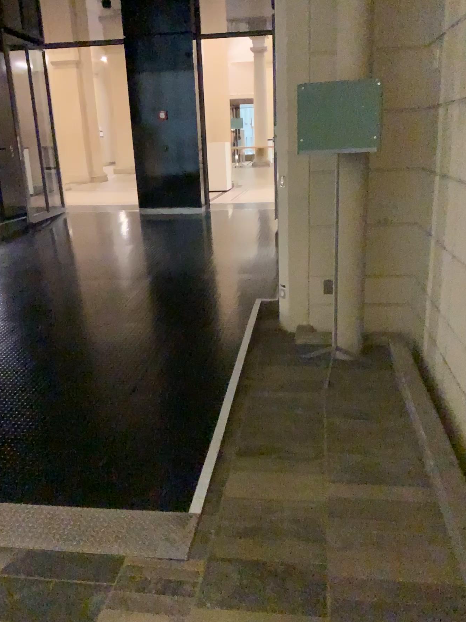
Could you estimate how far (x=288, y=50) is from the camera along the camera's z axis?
4005 millimetres

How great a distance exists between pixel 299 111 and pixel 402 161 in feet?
3.33

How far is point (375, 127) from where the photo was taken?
3492mm

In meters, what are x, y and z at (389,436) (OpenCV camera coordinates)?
(0.82, 0.66, 2.93)

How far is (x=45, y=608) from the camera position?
1938mm

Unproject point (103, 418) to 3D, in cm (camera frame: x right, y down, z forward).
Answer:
(-71, 59, 313)

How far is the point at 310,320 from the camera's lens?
4377mm

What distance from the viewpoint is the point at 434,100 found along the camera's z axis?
149 inches

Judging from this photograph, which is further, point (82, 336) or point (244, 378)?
point (82, 336)

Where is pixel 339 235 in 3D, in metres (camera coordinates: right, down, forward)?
(0.71, -0.50, 3.73)

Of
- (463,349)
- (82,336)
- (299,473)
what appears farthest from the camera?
(82,336)

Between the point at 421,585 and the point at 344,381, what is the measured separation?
1734mm

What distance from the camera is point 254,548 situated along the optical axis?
2.18 metres

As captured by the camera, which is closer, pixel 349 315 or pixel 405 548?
pixel 405 548

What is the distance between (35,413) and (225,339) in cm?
145

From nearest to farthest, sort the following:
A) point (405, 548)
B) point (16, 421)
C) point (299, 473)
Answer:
point (405, 548)
point (299, 473)
point (16, 421)

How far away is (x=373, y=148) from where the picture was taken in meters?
4.00

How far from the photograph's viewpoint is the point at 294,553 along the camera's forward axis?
2143 mm

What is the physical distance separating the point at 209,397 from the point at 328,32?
8.25 feet

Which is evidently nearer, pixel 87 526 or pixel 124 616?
pixel 124 616

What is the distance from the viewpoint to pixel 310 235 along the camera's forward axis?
418 centimetres

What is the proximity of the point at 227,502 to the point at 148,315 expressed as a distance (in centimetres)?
234

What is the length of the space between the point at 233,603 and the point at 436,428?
5.11 feet
